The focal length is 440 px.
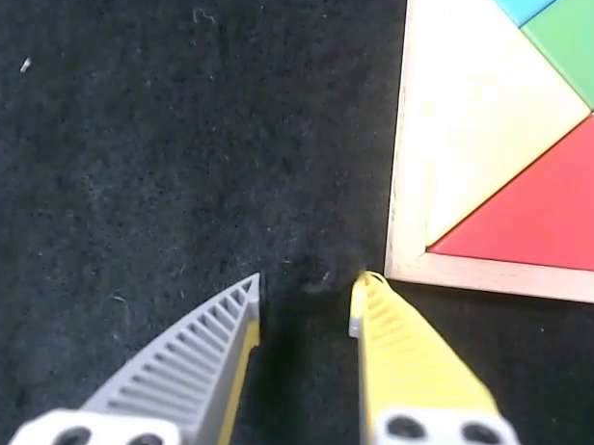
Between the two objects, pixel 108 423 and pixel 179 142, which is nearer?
pixel 108 423

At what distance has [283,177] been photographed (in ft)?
0.465

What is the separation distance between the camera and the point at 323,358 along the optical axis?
0.446ft

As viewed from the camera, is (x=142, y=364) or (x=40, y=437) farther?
(x=142, y=364)

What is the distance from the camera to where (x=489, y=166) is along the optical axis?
141mm

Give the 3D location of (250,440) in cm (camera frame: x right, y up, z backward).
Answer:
(-1.4, -6.6, -13.3)

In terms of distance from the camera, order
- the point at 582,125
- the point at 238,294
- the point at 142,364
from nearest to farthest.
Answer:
1. the point at 142,364
2. the point at 238,294
3. the point at 582,125

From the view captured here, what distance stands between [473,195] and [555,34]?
6.0cm

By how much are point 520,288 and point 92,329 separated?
0.133 m

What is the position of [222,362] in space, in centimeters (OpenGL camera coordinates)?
(-1.6, -3.0, -9.5)

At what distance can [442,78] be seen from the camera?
0.473 ft

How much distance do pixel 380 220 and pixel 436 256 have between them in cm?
2.1

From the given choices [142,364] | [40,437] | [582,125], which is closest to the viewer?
[40,437]

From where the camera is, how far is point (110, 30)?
14.6 centimetres

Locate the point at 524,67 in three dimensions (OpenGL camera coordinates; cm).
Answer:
(7.4, 5.0, -14.4)

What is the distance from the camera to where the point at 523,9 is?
14.6cm

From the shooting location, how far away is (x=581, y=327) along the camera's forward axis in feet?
0.453

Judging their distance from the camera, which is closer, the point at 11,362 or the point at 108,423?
the point at 108,423

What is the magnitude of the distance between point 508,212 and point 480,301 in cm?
2.9

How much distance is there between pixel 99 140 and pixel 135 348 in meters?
0.068

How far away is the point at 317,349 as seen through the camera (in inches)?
5.36

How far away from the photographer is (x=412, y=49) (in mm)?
145
